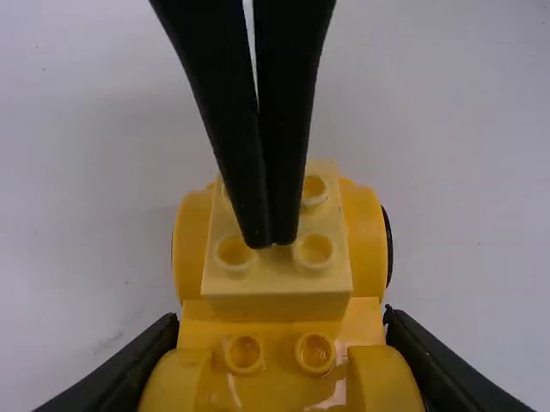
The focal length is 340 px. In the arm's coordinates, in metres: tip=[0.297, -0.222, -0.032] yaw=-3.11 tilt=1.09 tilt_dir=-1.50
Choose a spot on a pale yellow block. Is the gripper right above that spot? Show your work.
Pale yellow block: pixel (277, 279)
Going straight down, the gripper lands at: (284, 330)
Offset right in the image: about 0.001 m
Offset up in the image: about 0.003 m
Image right, in the arm's axes = (cos(yaw), sin(yaw)) = (cos(-3.11), sin(-3.11)) = (-1.000, -0.032)
Image up, in the arm's axes = (-sin(yaw), cos(yaw)) = (0.032, -1.000)
Move = offset right * image right + offset up * image up = 0.001 * (-1.000, -0.032) + 0.003 * (0.032, -1.000) = (-0.001, -0.003) m
Goal = tip + move = (0.297, -0.222) + (-0.001, -0.003) = (0.296, -0.225) m
Distance to move = sqrt((-0.001)^2 + (-0.003)^2) = 0.003 m
Lined up (within 0.02 m)? 0.003 < 0.02, so yes
